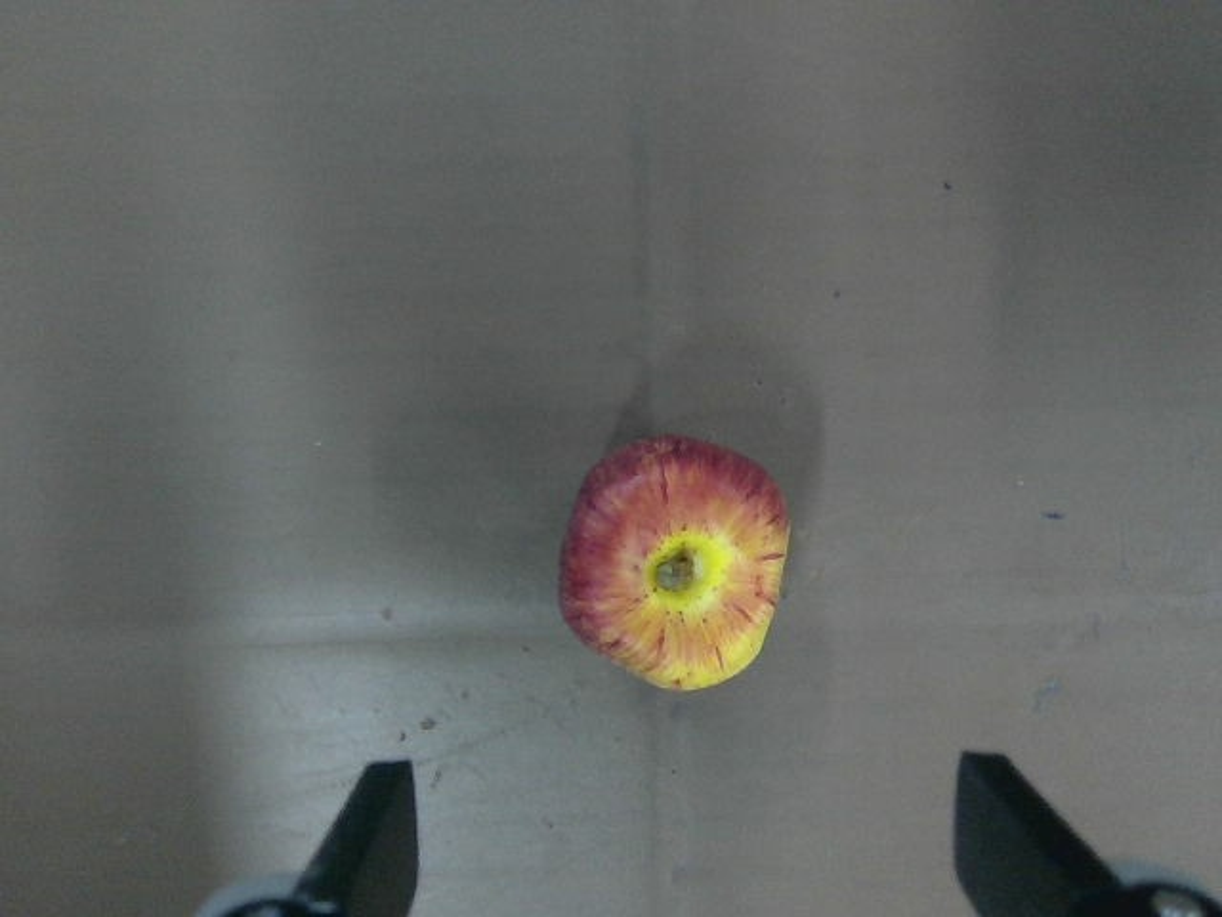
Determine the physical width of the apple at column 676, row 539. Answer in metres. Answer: 0.059 metres.
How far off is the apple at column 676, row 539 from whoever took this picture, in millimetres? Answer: 236 millimetres.
